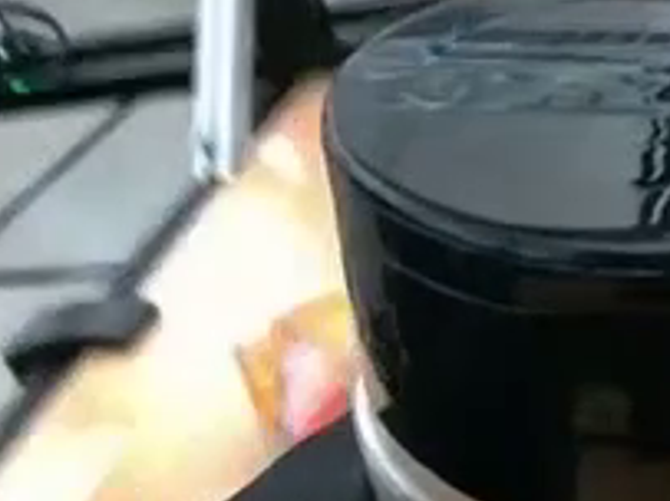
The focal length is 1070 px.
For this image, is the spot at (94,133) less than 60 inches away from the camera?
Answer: nope
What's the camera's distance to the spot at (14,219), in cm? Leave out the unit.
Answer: 270.5
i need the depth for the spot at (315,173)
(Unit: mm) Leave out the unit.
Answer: 516
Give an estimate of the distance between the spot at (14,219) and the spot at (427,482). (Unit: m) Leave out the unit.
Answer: 2.741
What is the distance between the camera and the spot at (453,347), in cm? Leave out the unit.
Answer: 6.4
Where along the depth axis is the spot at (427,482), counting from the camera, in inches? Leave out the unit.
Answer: 2.8
